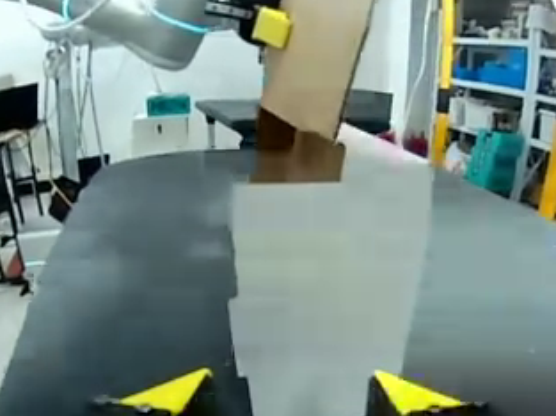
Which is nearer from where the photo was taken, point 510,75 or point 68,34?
point 68,34

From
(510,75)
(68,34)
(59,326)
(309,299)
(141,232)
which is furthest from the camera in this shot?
(510,75)

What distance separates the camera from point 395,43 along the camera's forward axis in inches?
130.15

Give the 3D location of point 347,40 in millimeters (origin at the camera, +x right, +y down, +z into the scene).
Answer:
(26, -65, 132)

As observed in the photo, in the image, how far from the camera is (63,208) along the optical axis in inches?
60.92

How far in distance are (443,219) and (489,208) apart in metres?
0.129

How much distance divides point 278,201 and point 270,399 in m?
0.102

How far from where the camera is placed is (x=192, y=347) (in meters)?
0.233

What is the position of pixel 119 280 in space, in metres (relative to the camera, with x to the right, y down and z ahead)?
(-0.142, 0.063, 0.307)

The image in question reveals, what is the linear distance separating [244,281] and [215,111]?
1694 millimetres

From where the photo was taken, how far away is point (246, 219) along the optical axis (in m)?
0.129

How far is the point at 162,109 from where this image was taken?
9.021 feet

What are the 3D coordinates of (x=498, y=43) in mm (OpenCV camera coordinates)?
(1769, -1372, 2435)

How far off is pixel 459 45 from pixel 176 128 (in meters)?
2.806

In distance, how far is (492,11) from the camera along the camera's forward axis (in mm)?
2824

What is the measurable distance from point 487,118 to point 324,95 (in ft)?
10.066

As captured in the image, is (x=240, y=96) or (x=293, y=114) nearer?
(x=293, y=114)

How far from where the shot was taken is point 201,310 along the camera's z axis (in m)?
0.274

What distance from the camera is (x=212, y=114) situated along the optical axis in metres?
1.806

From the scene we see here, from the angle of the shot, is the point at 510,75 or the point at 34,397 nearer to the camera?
the point at 34,397

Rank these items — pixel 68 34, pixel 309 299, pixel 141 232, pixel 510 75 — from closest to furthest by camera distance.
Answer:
1. pixel 309 299
2. pixel 141 232
3. pixel 68 34
4. pixel 510 75

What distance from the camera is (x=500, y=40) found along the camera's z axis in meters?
2.414

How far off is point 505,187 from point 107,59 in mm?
3339
